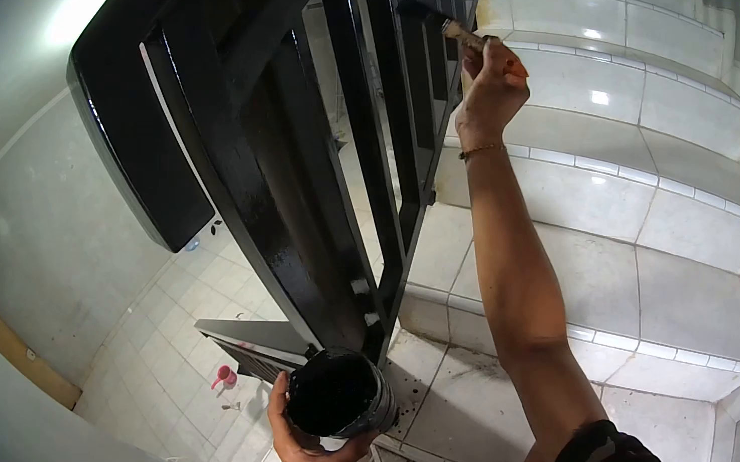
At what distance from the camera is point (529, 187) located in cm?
63.3

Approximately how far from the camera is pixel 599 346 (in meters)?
0.431

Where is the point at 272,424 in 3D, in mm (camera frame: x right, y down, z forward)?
(-96, 177, 239)

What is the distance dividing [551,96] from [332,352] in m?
0.856

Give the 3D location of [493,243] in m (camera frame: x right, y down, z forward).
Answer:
(0.119, 0.011, 0.281)

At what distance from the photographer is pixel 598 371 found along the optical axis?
485 mm

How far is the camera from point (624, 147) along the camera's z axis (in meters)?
0.516

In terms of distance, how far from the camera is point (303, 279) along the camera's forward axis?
0.416 m

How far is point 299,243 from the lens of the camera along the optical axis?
40.8cm

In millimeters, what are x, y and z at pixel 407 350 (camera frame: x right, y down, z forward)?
(90, 290, 712)

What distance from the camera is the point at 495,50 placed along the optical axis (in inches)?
10.46

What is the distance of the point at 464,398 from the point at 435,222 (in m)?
0.430

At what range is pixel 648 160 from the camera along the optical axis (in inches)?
18.17

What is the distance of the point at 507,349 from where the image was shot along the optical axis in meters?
0.267

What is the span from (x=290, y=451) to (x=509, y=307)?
9.87 inches
